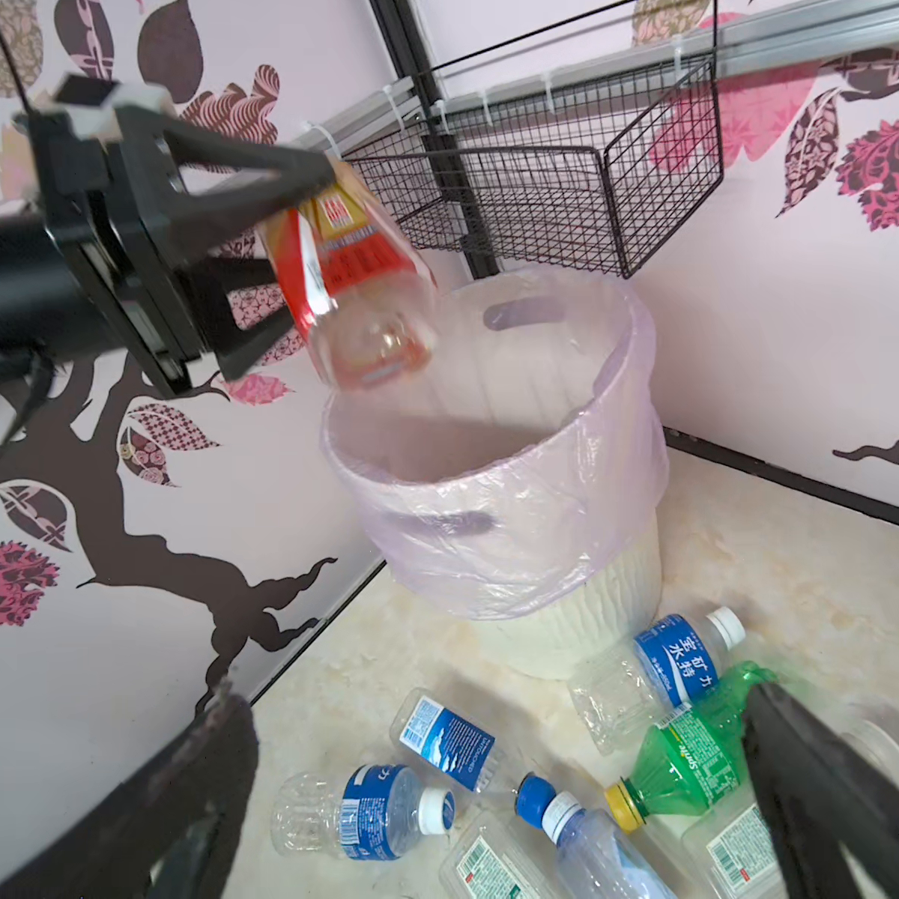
After going 10 centimeters forward, am I still short of the bin at x=501, y=499?
Yep
What is the fingertip distance to the green bottle at x=696, y=740?
36.9 centimeters
State the lateral offset of the bin at x=501, y=499 with respect to the gripper tips.
0.5 centimeters right
